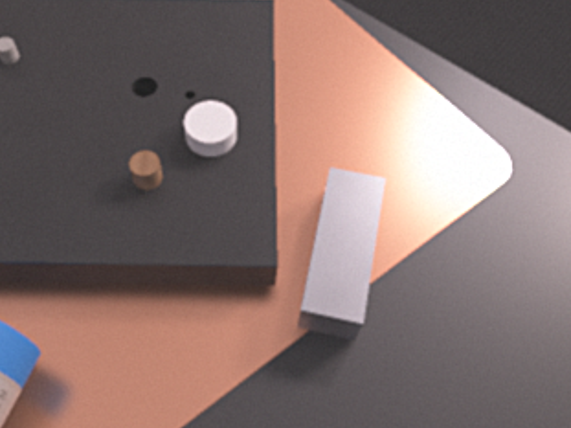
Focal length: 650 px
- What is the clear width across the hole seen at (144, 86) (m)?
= 0.013
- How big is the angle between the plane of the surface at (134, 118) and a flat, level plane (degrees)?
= 0
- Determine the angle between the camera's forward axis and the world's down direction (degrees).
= 30
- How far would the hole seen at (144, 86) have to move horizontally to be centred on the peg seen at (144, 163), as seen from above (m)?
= 0.054
